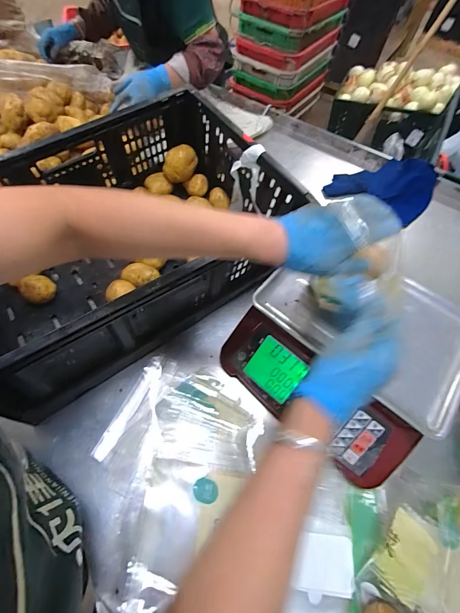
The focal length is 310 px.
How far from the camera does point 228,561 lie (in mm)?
274

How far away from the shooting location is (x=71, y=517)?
13.98 inches

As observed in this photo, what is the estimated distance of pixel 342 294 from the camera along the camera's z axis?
323mm

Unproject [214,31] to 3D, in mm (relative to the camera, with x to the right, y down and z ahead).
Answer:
(-46, -796, 793)

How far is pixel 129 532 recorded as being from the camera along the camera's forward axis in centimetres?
49.3

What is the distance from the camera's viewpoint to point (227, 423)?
22.34 inches

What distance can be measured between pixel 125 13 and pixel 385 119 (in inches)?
48.86

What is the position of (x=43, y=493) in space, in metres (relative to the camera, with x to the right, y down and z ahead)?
(-0.207, 0.200, 0.355)

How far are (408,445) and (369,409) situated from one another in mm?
71

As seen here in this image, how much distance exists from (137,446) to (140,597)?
17.9 cm

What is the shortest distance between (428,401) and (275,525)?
1.194 ft

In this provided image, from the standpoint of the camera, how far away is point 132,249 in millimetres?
321

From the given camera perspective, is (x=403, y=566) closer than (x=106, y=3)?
Yes

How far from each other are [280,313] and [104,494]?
0.398 m

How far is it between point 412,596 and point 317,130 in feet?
3.320

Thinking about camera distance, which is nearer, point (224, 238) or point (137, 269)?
point (224, 238)

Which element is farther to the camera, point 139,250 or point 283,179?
point 283,179

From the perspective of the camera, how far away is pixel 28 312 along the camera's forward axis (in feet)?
2.057

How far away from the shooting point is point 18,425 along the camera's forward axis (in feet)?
1.774

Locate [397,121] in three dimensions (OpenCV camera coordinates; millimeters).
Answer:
(799, -899, 1421)

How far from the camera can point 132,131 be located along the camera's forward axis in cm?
59.0

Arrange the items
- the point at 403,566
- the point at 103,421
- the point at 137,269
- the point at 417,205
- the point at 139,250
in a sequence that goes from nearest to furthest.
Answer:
the point at 139,250, the point at 403,566, the point at 103,421, the point at 137,269, the point at 417,205

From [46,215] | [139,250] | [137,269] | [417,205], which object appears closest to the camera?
[46,215]
